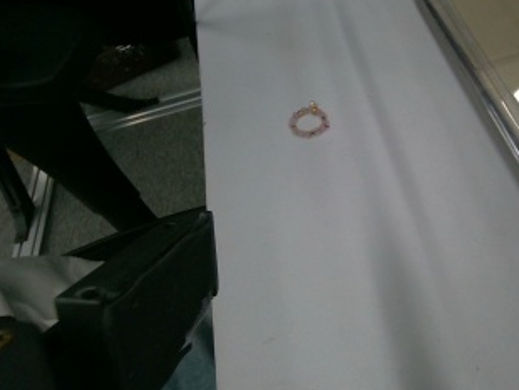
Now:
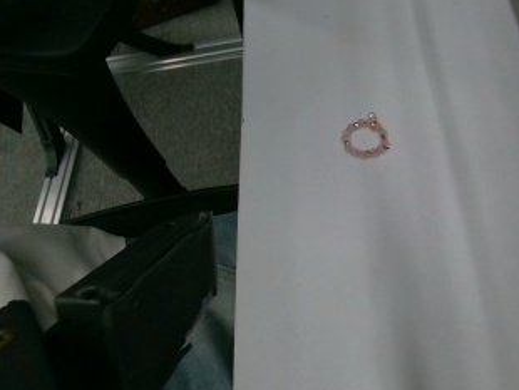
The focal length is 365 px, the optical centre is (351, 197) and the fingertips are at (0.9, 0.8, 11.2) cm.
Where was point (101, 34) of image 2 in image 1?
[72, 65]
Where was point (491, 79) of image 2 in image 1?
[407, 64]
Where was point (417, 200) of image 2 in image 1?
[357, 162]
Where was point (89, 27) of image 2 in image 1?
[61, 60]
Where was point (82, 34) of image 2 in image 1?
[56, 66]
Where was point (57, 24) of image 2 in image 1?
[32, 60]
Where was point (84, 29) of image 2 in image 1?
[57, 62]
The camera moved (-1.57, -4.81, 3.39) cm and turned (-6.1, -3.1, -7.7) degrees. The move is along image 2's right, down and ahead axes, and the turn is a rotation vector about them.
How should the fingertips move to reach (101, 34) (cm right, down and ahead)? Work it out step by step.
Match in image 1: (72, 65)
Lens distortion: small
Corrected for the turn = (72, 65) rotated by (6.1, 3.1, 7.7) degrees = (112, -11)
Disparity in y = -11 − 34 = -45 px
Pixels from centre = -11 − 197 = -208 px
Depth = (focal length × move down − pixels from centre × move ahead) ÷ disparity = (365 × (-4.81) − (-208) × 3.39) ÷ (-45) = (-1755.65 − (-705.12)) ÷ (-45) = -1050.53 ÷ (-45) = 23.3 cm
Right of the camera ≈ -16.2 cm
Down from the camera ≈ -10.6 cm
From the fingertips = (right, down, depth) − fingertips = (-16.2, -10.6, 23.3) − (0.9, 0.8, 11.2) = (-17.1, -11.4, 12.1) cm
Would the fingertips close on that exact spot? no
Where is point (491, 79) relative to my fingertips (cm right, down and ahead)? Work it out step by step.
Match in image 1: (407, 64)
Lens distortion: small
Corrected for the turn = (407, 64) rotated by (6.1, 3.1, 7.7) degrees = (452, 27)
Disparity in y = 27 − 79 = -52 px
Pixels from centre = 27 − 197 = -170 px
Depth = (focal length × move down − pixels from centre × move ahead) ÷ disparity = (365 × (-4.81) − (-170) × 3.39) ÷ (-52) = (-1755.65 − (-576.3)) ÷ (-52) = -1179.35 ÷ (-52) = 22.7 cm
Right of the camera = (x − centre x) × depth ÷ focal length = (491 − 351) × 22.7 ÷ 365 = 8.7 cm
Down from the camera = (y − centre y) × depth ÷ focal length = (79 − 197) × 22.7 ÷ 365 = -7.3 cm
From the fingertips = (right, down, depth) − fingertips = (8.7, -7.3, 22.7) − (0.9, 0.8, 11.2) = (7.8, -8.1, 11.5) cm
Would the fingertips close on that exact spot? no
